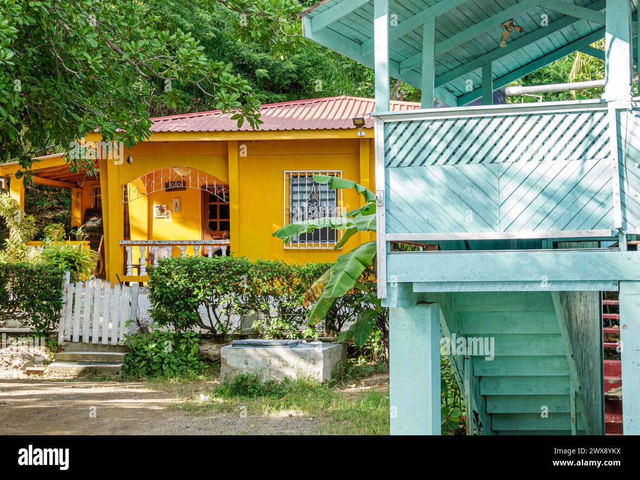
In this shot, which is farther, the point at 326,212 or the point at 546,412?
the point at 326,212

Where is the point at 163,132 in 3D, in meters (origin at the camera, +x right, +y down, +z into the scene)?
(-3.24, -2.21, 12.65)

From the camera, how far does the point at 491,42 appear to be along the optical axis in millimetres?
7405

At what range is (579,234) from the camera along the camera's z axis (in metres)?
4.70

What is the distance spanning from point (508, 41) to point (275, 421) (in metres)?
5.41

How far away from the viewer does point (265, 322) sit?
988cm

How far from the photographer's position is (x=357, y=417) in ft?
24.0

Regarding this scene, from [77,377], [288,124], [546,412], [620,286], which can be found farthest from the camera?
[288,124]

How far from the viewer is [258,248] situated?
13.3 meters

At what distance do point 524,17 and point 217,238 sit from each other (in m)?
11.6

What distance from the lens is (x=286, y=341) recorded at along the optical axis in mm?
9023

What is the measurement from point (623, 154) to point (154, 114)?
22.7 m

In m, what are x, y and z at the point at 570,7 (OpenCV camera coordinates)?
(2.25, -2.09, 5.50)

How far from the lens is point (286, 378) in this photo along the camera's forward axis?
28.3ft

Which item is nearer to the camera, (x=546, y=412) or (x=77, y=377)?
(x=546, y=412)

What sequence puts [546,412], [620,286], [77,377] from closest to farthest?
[620,286] < [546,412] < [77,377]

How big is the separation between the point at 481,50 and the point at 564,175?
3290 millimetres

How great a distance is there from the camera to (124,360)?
968cm

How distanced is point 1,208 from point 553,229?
13.8 meters

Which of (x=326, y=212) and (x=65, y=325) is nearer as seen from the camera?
(x=65, y=325)

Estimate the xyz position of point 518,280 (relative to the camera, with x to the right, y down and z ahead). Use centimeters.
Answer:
(155, 32, 479)

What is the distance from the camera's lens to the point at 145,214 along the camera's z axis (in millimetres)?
16478

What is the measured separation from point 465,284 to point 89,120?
4.69 meters
